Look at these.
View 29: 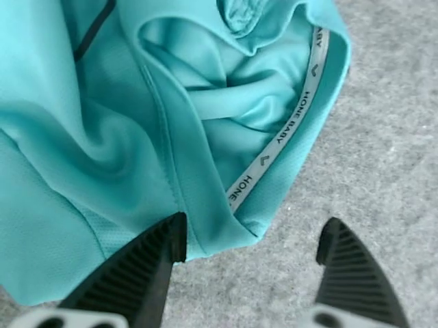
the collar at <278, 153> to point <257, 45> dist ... 2.1 in
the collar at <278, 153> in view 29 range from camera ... 5.9 in
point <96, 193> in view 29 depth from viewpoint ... 5.3 in
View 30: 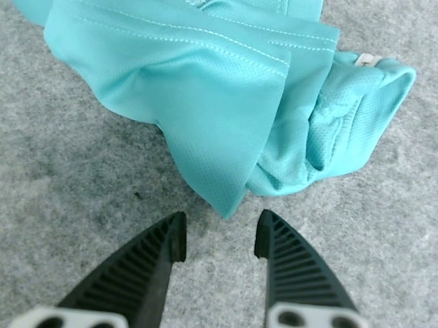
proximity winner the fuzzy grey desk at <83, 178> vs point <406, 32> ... the fuzzy grey desk at <83, 178>
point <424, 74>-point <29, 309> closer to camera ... point <29, 309>
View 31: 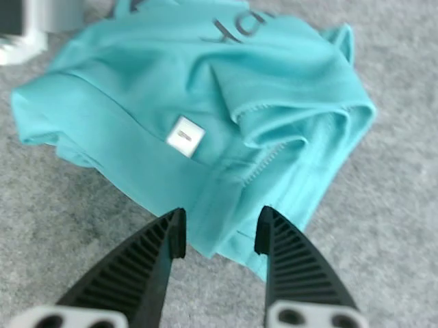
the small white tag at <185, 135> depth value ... 6.1 in
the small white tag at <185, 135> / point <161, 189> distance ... 1.2 in
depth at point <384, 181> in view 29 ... 6.0 in
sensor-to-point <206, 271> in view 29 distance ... 5.9 in
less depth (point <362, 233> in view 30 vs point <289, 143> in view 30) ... point <289, 143> in view 30
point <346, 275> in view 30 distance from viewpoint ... 6.1 in
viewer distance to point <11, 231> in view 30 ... 5.5 in
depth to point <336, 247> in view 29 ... 4.0 in
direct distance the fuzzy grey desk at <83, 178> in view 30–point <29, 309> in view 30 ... 2.4 in
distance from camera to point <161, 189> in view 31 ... 6.1 in
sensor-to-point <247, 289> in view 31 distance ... 6.8 in
